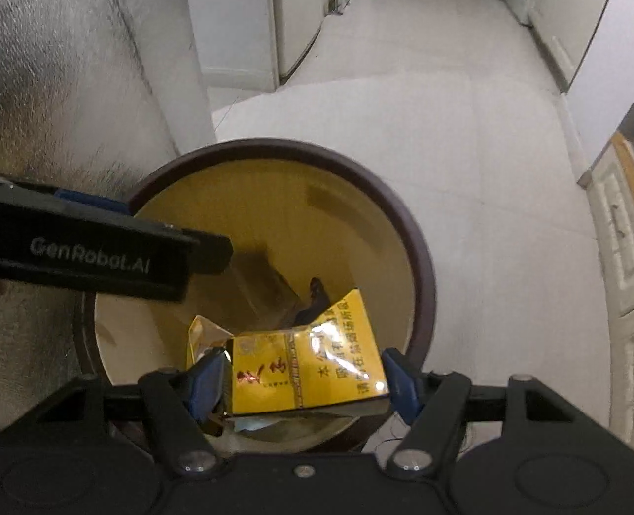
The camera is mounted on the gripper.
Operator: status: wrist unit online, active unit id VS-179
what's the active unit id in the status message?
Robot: the active unit id is VS-179.
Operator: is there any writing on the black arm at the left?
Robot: yes, there is
Operator: Relative to the camera, is point (561, 130) farther off than point (389, 34)? Answer in JSON.
Robot: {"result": false}
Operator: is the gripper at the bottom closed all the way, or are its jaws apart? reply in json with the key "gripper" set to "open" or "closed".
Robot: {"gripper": "open"}
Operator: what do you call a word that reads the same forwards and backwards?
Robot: a word that reads the same both ways is called a palindrome.
Operator: How far is point (337, 26) from where the picture was taken in inches? Answer in JSON.
Robot: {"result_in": 55.1}
Operator: depth from camera for the crumpled yellow carton seen at (310, 366)
(in inches) Answer in JSON.
Robot: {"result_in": 5.0}
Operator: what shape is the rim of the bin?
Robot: the rim of the bin is round.
